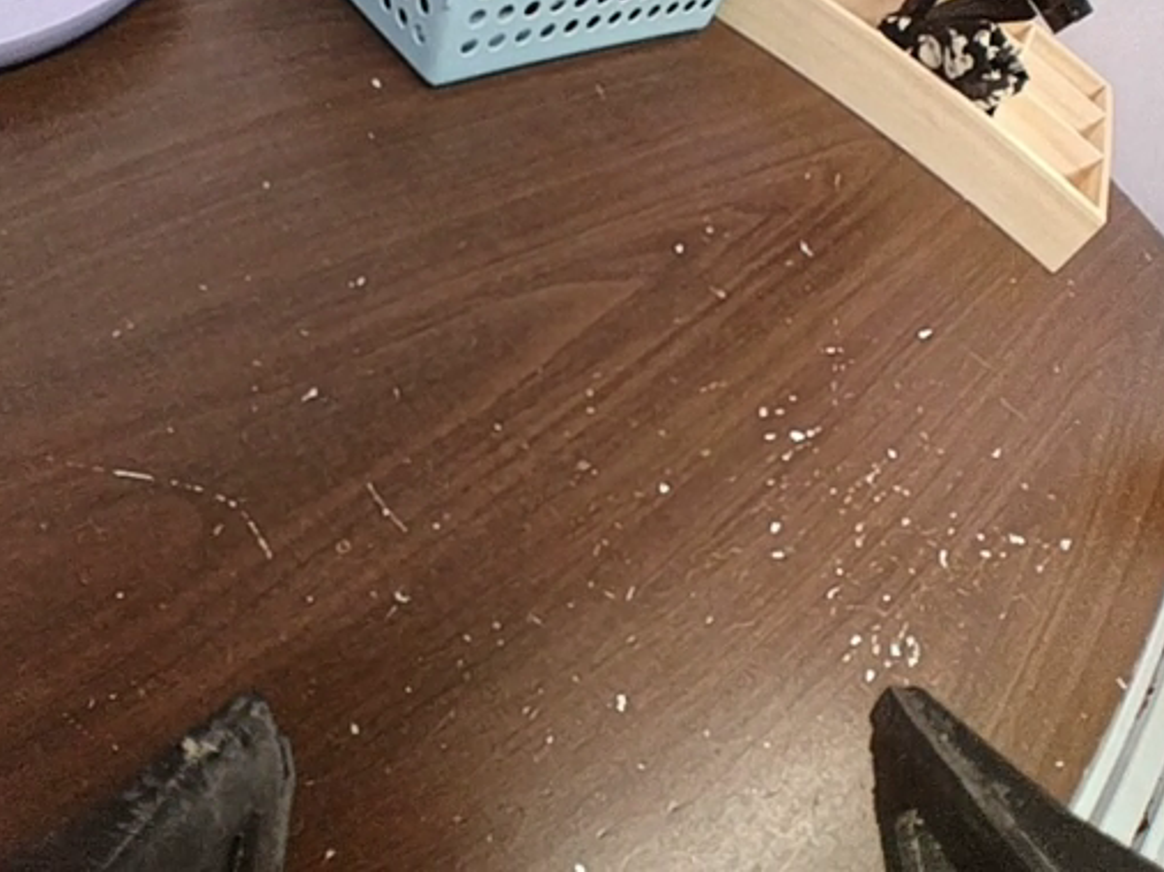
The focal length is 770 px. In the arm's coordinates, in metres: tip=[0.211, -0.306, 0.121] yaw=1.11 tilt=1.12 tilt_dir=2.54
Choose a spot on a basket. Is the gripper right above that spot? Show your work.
Basket: pixel (475, 3)
Going straight down, the gripper lands at: (459, 792)
Offset right in the image ≈ -0.031 m, after correcting for the viewing angle (in raw pixels, the point is right of the landing spot)
Offset up in the image ≈ 0.274 m
Image right, in the arm's axes = (cos(yaw), sin(yaw)) = (cos(1.11), sin(1.11)) = (0.445, 0.896)
Image up, in the arm's axes = (-sin(yaw), cos(yaw)) = (-0.896, 0.445)
Move = offset right · image right + offset up · image up = -0.031 · (0.445, 0.896) + 0.274 · (-0.896, 0.445) = (-0.259, 0.094) m
New position = tip + move = (0.211, -0.306) + (-0.259, 0.094) = (-0.048, -0.212) m
Distance to move = √((-0.259)² + 0.094²) = 0.276 m
Lined up (within 0.02 m)? 0.276 ≥ 0.02, so no
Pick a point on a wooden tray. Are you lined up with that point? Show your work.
Wooden tray: pixel (1034, 164)
Going straight down, the gripper lands at: (459, 792)
Offset right in the image ≈ 0.279 m
Offset up in the image ≈ 0.293 m
Image right, in the arm's axes = (cos(yaw), sin(yaw)) = (cos(1.11), sin(1.11)) = (0.445, 0.896)
Image up, in the arm's axes = (-sin(yaw), cos(yaw)) = (-0.896, 0.445)
Move = offset right · image right + offset up · image up = 0.279 · (0.445, 0.896) + 0.293 · (-0.896, 0.445) = (-0.138, 0.380) m
New position = tip + move = (0.211, -0.306) + (-0.138, 0.380) = (0.073, 0.074) m
Distance to move = √((-0.138)² + 0.380²) = 0.404 m
Lined up (within 0.02 m)? 0.404 ≥ 0.02, so no
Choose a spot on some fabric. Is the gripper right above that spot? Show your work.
Fabric: pixel (971, 56)
Going straight down, the gripper lands at: (459, 792)
Offset right in the image ≈ 0.238 m
Offset up in the image ≈ 0.345 m
Image right, in the arm's axes = (cos(yaw), sin(yaw)) = (cos(1.11), sin(1.11)) = (0.445, 0.896)
Image up, in the arm's axes = (-sin(yaw), cos(yaw)) = (-0.896, 0.445)
Move = offset right · image right + offset up · image up = 0.238 · (0.445, 0.896) + 0.345 · (-0.896, 0.445) = (-0.203, 0.367) m
New position = tip + move = (0.211, -0.306) + (-0.203, 0.367) = (0.008, 0.061) m
Distance to move = √((-0.203)² + 0.367²) = 0.419 m
Lined up (within 0.02 m)? 0.419 ≥ 0.02, so no
